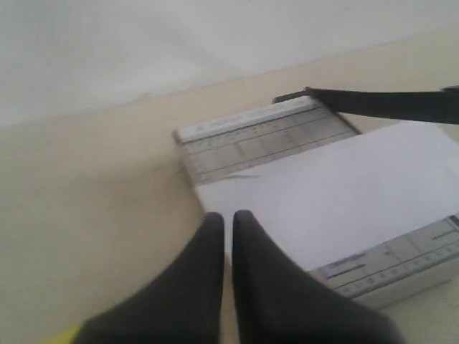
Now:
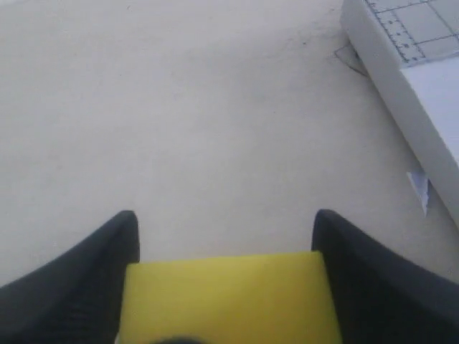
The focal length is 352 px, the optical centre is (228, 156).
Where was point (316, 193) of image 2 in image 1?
[153, 260]
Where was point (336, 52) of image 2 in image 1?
[177, 172]
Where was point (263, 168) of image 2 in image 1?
[122, 247]
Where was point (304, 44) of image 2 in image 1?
[159, 166]
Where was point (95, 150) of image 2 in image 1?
[1, 242]
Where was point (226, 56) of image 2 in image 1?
[107, 173]
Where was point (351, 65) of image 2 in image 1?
[184, 180]
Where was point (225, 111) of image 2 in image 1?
[101, 211]
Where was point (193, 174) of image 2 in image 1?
[74, 254]
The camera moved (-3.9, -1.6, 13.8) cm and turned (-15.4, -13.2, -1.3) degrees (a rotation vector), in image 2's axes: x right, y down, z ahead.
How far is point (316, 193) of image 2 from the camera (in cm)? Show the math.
Match in image 1: (153, 260)
Lens distortion: small
With the camera's turn undone = (153, 260) rotated by (15.4, 13.2, 1.3) degrees = (236, 160)
Shift in x = 236 - 316 = -80 px
Pixels from centre = 236 - 228 = 8 px
Depth = (focal length · move right - pixels from centre · move ahead) / shift = (352 · (-3.9) - 8 · 13.8) / (-80) = (-1372.8 - 110.4) / (-80) = -1483.2 / (-80) = 18.5 cm
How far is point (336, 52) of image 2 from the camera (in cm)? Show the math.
Match in image 1: (177, 172)
Lens distortion: small
With the camera's turn undone = (177, 172) rotated by (15.4, 13.2, 1.3) degrees = (260, 76)
Shift in x = 260 - 336 = -76 px
Pixels from centre = 260 - 228 = 32 px
Depth = (focal length · move right - pixels from centre · move ahead) / shift = (352 · (-3.9) - 32 · 13.8) / (-76) = (-1372.8 - 441.6) / (-76) = -1814.4 / (-76) = 23.9 cm
